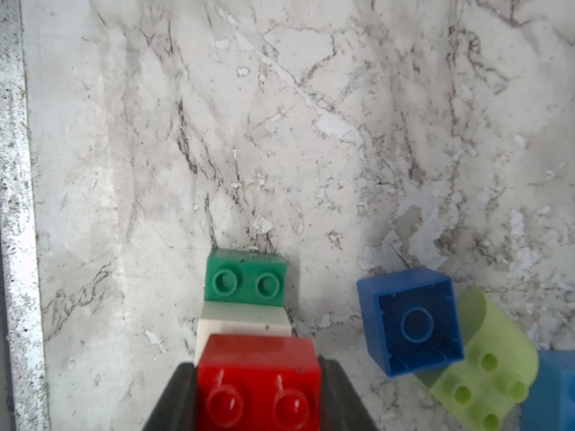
> When the curved lime brick at <482, 385> is moved to the longer green brick at <244, 275>, does it go right or left in the photo?
a: left
b: right
a
> On the screen, to get to the curved lime brick at <482, 385>, which vertical direction does the longer green brick at <244, 275> need to take?
a: down
b: up
a
